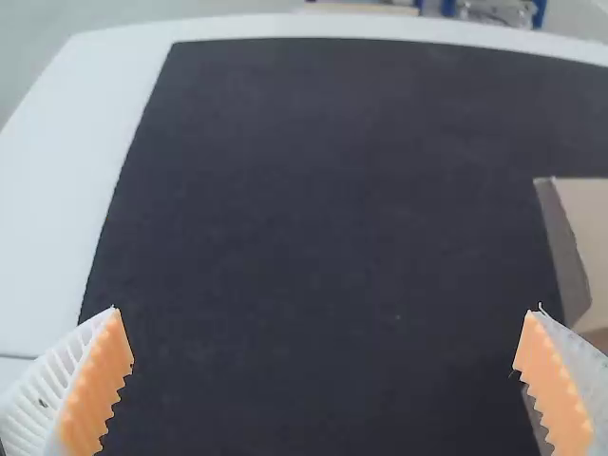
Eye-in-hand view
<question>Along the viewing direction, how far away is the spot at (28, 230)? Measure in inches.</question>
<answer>Around 20.2in.</answer>
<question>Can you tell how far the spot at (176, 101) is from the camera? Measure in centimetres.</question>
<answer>70.2cm from the camera.</answer>
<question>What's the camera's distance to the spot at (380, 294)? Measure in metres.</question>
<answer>About 0.472m from the camera.</answer>
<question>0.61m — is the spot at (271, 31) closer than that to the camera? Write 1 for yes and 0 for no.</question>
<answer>0</answer>
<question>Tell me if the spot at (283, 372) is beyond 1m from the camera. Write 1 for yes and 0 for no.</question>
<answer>0</answer>
